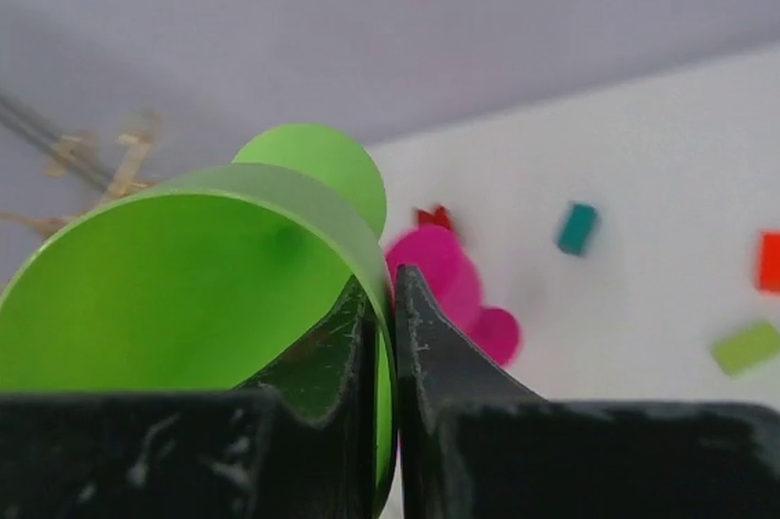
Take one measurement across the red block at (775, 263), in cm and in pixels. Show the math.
True span ≈ 5.3 cm
Opposite edges: (774, 291), (778, 231)
Span in pixels = sqrt((778 - 774)^2 + (291 - 231)^2) = 60 px
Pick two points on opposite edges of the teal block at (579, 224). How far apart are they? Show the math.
True span ≈ 5.6 cm
Opposite edges: (568, 252), (588, 204)
Span in pixels = sqrt((588 - 568)^2 + (252 - 204)^2) = 52 px
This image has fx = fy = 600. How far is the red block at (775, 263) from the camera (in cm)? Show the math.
Distance from the camera = focal length * true span / span in pixels = 600 * 5.3 / 60 = 53.0 cm
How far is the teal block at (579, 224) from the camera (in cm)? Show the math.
Distance from the camera = focal length * true span / span in pixels = 600 * 5.6 / 52 = 64.6 cm
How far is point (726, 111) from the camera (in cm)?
64.5
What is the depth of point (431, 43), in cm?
73.7
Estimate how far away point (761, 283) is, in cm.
51.8
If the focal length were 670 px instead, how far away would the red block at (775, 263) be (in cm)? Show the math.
Distance from the camera = focal length * true span / span in pixels = 670 * 5.3 / 60 = 59.2 cm
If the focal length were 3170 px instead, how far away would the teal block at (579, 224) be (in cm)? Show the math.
Distance from the camera = focal length * true span / span in pixels = 3170 * 5.6 / 52 = 341.4 cm
